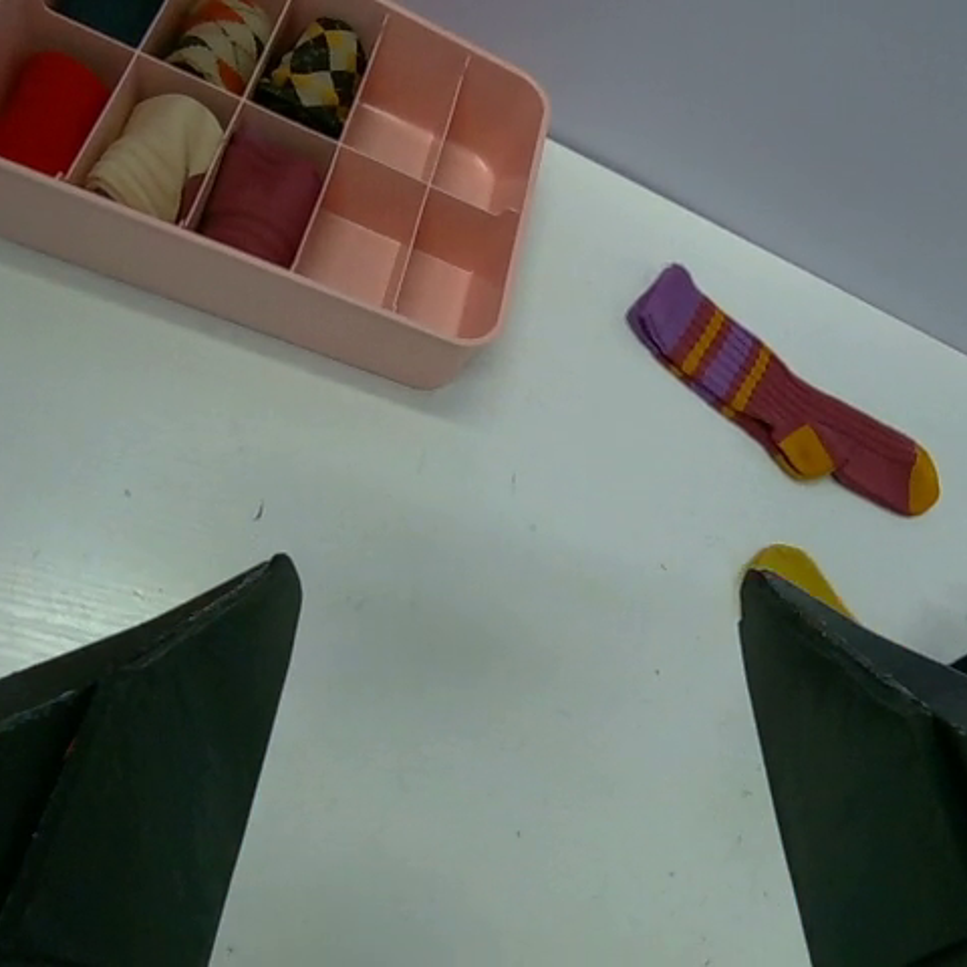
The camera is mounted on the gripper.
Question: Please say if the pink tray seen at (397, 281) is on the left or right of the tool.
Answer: Confirmed: left.

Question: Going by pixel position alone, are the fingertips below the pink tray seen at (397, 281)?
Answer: Yes.

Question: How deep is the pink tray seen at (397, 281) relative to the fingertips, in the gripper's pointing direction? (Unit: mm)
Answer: About 338 mm.

